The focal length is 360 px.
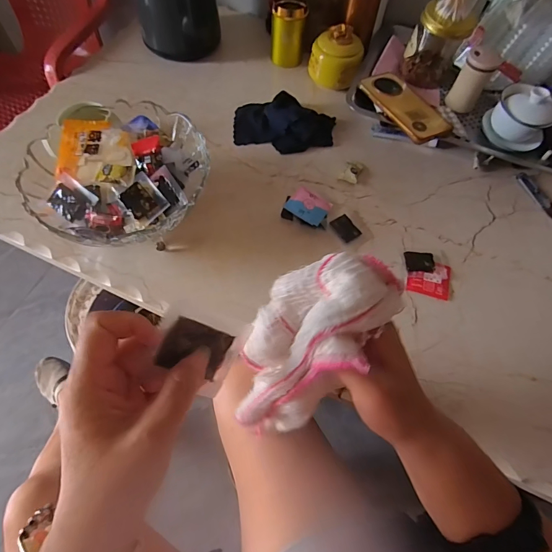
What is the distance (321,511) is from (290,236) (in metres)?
0.352

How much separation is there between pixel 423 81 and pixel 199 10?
15.89 inches

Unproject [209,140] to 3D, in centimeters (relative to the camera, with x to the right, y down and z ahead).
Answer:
(-11.6, -23.3, 62.0)

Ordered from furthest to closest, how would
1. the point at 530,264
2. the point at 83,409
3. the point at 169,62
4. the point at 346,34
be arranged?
the point at 169,62 → the point at 346,34 → the point at 530,264 → the point at 83,409

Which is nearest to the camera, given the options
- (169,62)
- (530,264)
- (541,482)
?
(541,482)

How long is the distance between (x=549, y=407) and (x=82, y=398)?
532 millimetres

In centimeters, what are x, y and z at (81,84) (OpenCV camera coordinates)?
(-36.3, -35.6, 66.7)

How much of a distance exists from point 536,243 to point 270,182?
0.429m

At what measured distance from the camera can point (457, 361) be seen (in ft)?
1.559

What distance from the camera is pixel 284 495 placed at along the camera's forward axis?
43.2 centimetres

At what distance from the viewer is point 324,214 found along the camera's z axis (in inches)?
21.66

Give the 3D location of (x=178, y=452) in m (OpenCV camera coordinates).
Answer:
(-0.204, 0.368, 0.745)

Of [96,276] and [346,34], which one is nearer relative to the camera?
[96,276]

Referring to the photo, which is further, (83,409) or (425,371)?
(425,371)

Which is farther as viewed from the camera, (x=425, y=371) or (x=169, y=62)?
(x=169, y=62)

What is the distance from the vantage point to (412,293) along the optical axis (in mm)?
507

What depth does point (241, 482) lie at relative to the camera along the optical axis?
466 mm

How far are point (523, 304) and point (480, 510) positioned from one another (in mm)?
376

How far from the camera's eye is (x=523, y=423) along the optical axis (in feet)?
1.454

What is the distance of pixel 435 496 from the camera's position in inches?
10.15

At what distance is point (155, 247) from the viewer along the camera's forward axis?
51.3 cm

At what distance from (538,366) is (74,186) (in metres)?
0.639

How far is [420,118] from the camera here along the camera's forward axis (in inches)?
22.59
